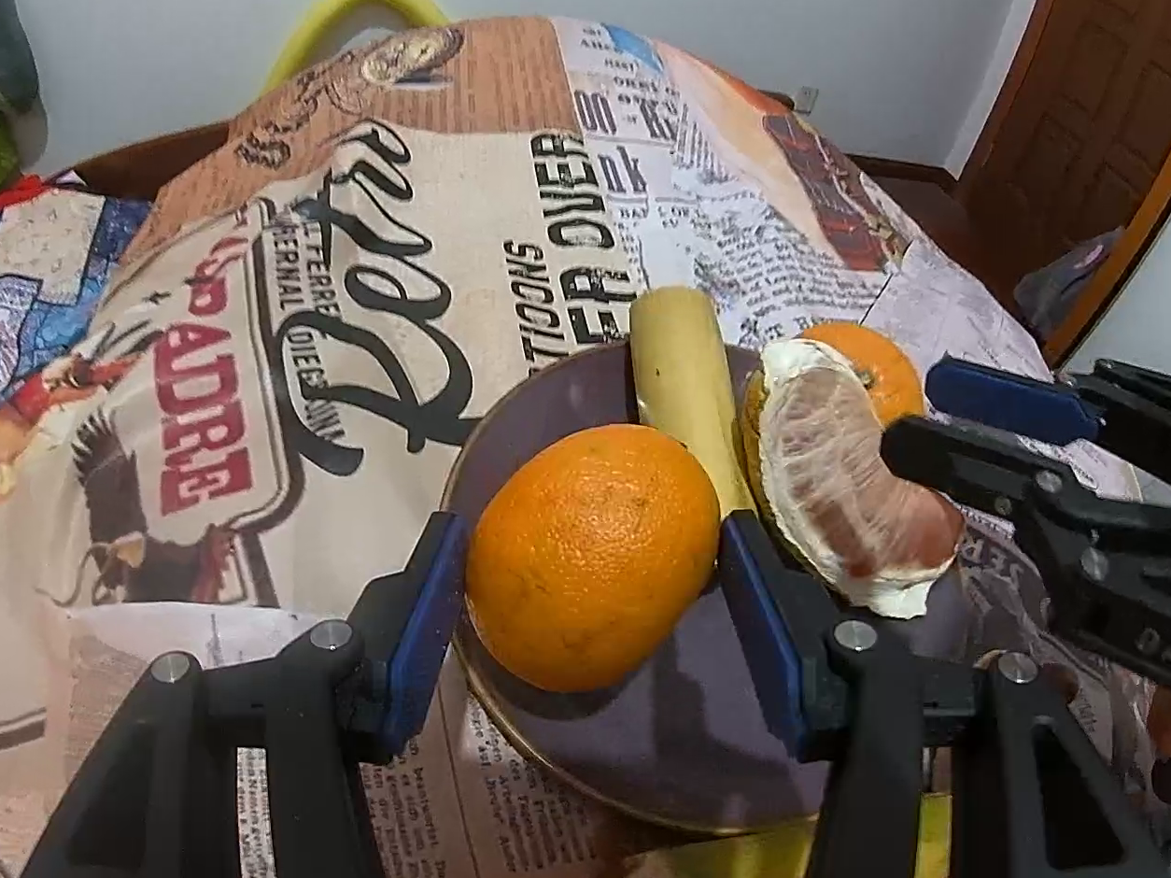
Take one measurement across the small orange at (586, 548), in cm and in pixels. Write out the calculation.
Real size ≈ 4.4 cm
Edges: (512, 475), (669, 631)
Apparent size = sqrt((669 - 512)^2 + (631 - 475)^2) = 221 px
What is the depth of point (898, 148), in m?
1.837
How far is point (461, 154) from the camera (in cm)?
36.5
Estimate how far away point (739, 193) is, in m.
0.396
